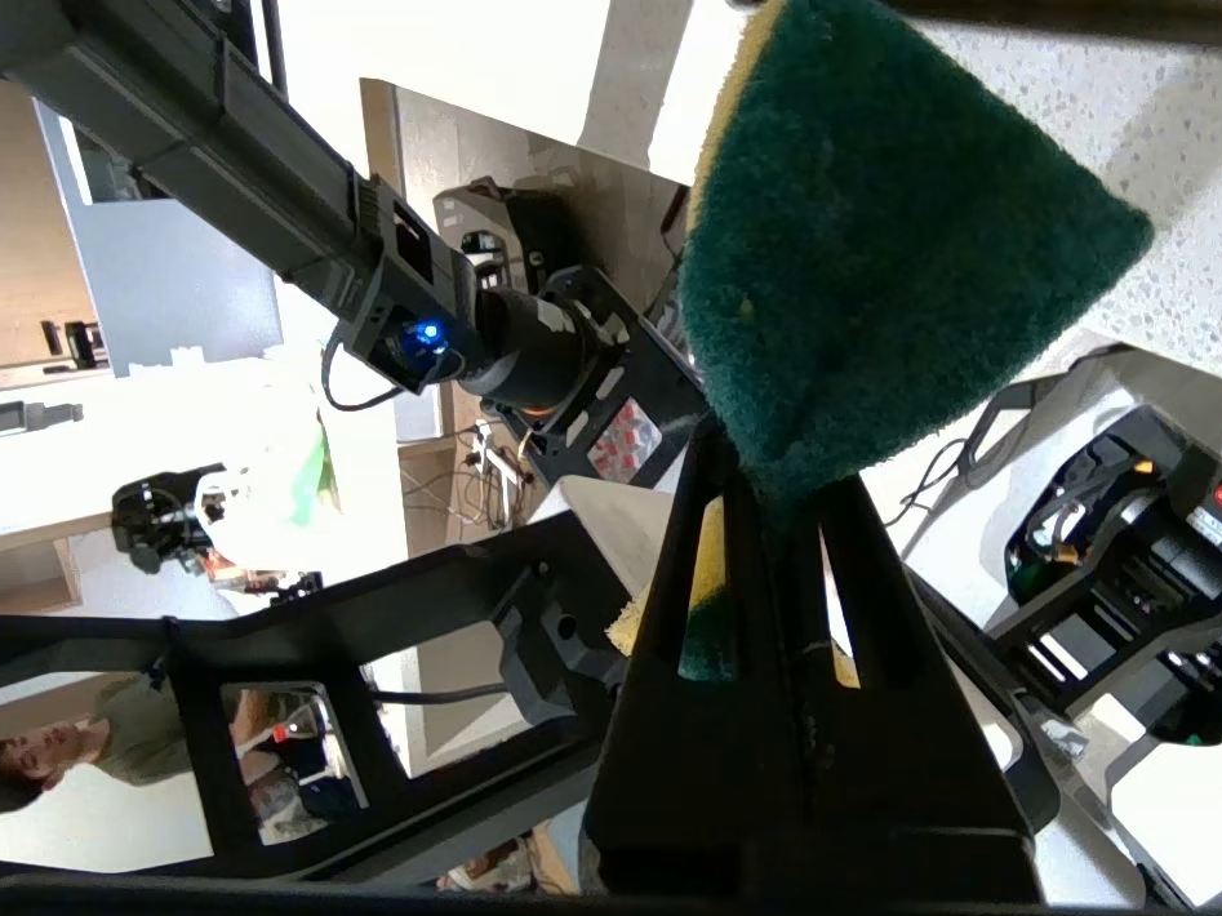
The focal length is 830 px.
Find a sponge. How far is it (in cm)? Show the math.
Location: (875, 232)
Opposite edges: (719, 419), (986, 87)
Span in pixels = √((986 - 719)² + (419 - 87)²) = 426 px
True span ≈ 5.0 cm
Distance from the camera = focal length × true span / span in pixels = 830 × 5.0 / 426 = 9.7 cm
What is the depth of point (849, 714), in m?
0.08
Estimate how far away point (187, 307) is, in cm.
162.7
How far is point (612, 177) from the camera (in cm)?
213.3
